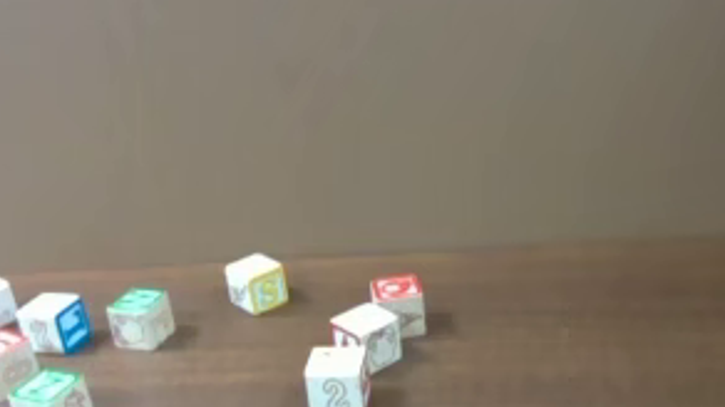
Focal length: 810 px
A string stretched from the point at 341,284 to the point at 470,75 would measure eighteen centimetres.
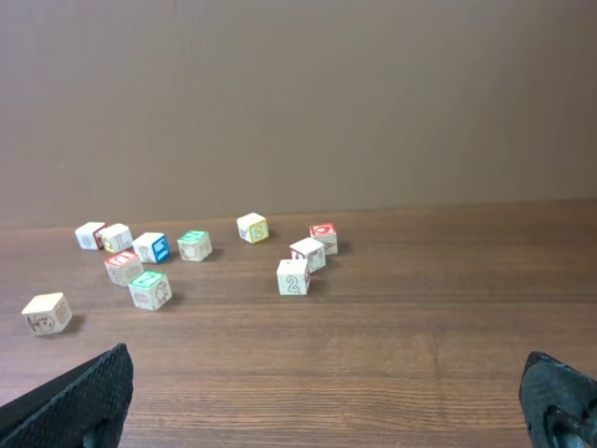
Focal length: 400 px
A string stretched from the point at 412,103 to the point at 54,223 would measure sixty-one centimetres.
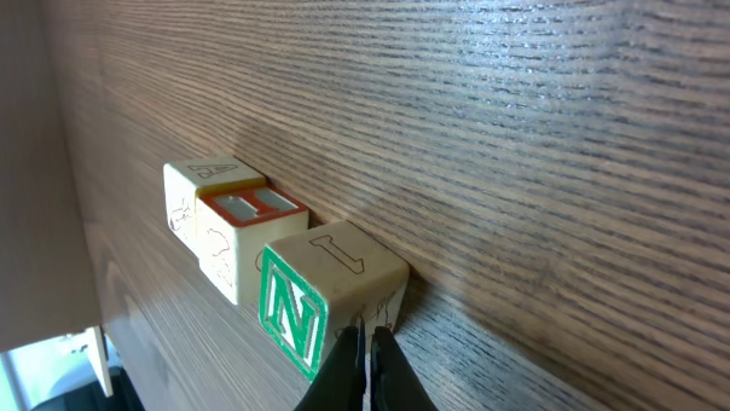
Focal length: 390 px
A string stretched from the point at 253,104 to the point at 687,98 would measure thirteen centimetres.
